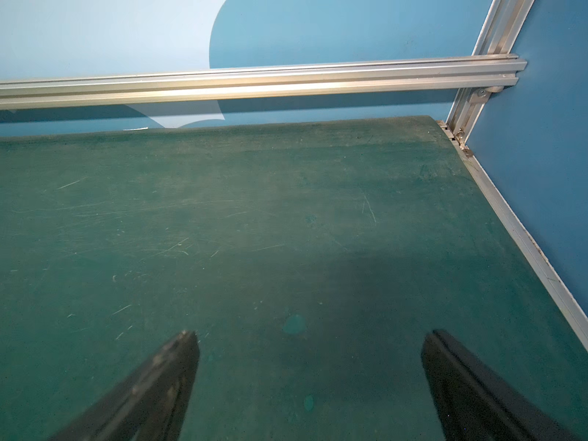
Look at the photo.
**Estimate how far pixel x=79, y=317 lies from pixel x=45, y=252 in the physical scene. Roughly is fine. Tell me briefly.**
Estimated: 11 centimetres.

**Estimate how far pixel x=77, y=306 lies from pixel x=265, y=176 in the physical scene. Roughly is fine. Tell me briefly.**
Estimated: 25 centimetres.

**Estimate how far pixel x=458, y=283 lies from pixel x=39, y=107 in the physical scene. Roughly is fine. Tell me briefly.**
Estimated: 63 centimetres.

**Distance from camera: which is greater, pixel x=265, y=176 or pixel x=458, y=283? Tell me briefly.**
Pixel x=265, y=176, I'd say.

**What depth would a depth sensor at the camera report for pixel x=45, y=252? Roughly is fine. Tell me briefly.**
The camera is 30 centimetres from pixel x=45, y=252.

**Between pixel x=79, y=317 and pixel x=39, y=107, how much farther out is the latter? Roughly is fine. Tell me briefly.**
Pixel x=39, y=107 sits 15 centimetres further back.

